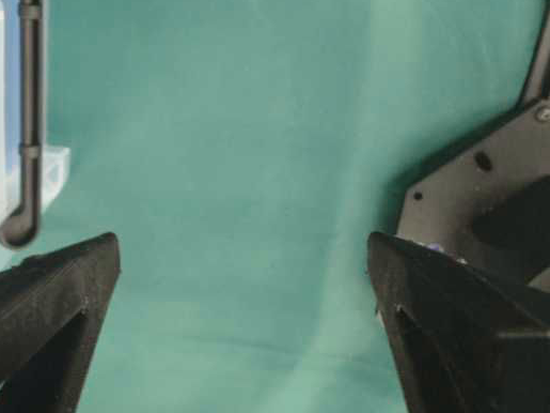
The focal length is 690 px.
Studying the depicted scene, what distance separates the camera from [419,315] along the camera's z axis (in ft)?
0.420

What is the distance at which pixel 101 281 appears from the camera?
14.7 centimetres

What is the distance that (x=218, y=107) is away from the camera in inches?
16.02

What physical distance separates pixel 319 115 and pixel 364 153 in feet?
0.118

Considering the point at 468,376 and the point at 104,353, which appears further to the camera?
the point at 104,353

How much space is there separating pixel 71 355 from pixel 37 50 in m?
0.200

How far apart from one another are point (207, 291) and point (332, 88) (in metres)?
0.152

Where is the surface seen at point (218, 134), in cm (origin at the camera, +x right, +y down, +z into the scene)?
(-3.4, -4.3, 41.2)

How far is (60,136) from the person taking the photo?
411 millimetres

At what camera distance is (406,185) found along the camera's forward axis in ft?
1.390

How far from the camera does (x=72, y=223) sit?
1.411 ft

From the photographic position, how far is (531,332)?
3.67 inches

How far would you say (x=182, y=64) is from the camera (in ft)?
1.305

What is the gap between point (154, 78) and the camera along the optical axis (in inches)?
15.75

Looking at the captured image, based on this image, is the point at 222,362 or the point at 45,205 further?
the point at 222,362

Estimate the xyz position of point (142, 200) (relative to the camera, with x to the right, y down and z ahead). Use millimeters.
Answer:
(-82, -4, 426)

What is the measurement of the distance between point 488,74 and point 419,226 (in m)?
0.094

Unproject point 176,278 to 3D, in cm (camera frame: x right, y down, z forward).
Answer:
(-6.3, 4.7, 44.5)

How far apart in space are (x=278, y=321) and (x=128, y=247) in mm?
109

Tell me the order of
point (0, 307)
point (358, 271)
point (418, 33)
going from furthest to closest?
point (358, 271), point (418, 33), point (0, 307)

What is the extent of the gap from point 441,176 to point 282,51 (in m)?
0.114

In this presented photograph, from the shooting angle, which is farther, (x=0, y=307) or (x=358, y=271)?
(x=358, y=271)

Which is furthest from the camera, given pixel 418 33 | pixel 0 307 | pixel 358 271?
pixel 358 271
